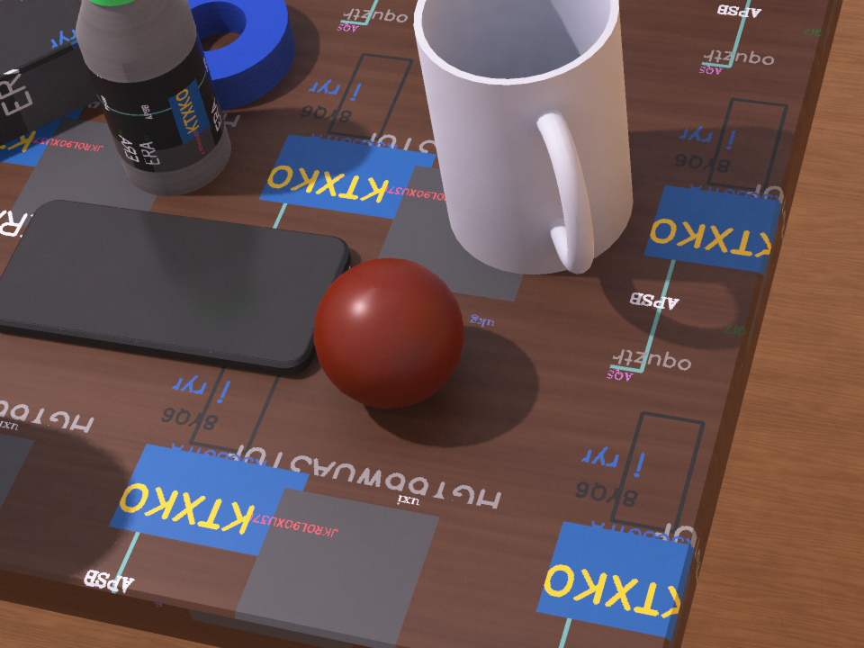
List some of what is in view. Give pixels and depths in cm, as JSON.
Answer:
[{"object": "mug", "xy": [528, 127], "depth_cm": 72.0}]

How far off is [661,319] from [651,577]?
0.12 meters

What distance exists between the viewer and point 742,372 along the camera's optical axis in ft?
2.48

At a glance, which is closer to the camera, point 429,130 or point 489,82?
point 489,82

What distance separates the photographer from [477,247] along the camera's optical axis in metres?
0.79

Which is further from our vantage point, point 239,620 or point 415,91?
point 415,91

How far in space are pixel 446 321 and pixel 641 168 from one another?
0.451ft

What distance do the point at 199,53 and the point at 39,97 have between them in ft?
0.33

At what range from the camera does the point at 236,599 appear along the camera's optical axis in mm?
710

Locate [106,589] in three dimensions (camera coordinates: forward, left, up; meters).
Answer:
(0.721, 0.120, -0.098)

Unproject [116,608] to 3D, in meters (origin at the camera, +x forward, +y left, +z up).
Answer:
(0.731, 0.117, -0.106)

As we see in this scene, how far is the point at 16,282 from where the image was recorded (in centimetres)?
80.8

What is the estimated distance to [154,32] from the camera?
775 mm

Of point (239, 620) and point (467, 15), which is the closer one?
point (239, 620)

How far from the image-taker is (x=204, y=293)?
0.79m

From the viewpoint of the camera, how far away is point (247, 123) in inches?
33.86

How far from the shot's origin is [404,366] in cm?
71.6

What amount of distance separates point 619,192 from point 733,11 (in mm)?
137
